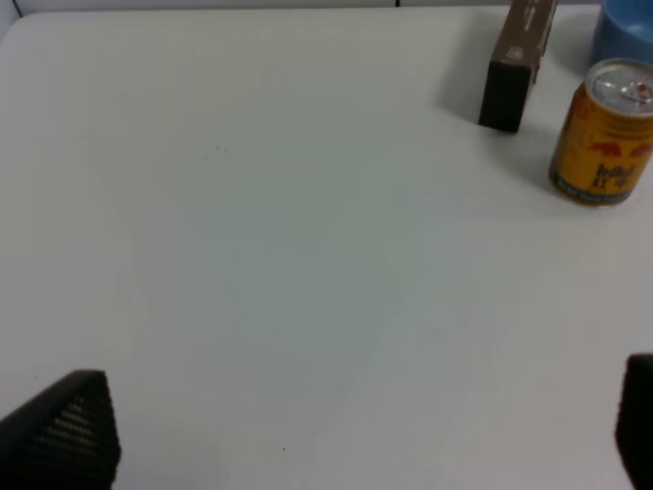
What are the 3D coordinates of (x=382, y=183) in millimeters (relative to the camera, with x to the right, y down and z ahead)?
(43, -44, 474)

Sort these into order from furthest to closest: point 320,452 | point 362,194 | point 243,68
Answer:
1. point 243,68
2. point 362,194
3. point 320,452

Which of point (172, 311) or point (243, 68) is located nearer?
point (172, 311)

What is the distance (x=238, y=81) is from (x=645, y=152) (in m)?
0.34

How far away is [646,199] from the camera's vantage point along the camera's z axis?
45.7 cm

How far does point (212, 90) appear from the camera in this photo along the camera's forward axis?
55.4cm

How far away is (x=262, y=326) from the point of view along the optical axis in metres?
0.39

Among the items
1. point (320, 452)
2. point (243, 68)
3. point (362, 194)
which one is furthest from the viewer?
point (243, 68)

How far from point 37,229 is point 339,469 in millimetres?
276

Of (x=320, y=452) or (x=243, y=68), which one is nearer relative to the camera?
(x=320, y=452)

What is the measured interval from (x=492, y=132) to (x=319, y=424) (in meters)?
0.29

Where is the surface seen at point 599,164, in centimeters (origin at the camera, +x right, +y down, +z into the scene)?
(18.5, -5.1, 42.2)

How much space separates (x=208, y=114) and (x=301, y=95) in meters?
0.08

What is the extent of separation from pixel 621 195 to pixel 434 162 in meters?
0.14

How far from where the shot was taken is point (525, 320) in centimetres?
39.1

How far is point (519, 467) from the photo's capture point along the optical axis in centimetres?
33.1

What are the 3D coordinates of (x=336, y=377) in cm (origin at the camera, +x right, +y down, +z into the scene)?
(0.6, 8.0, 36.7)

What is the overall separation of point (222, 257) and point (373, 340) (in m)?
0.12

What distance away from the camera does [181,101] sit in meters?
0.55

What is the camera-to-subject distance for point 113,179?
18.95 inches

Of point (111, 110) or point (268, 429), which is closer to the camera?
point (268, 429)

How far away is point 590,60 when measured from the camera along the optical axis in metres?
0.57

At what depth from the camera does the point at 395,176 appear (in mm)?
478
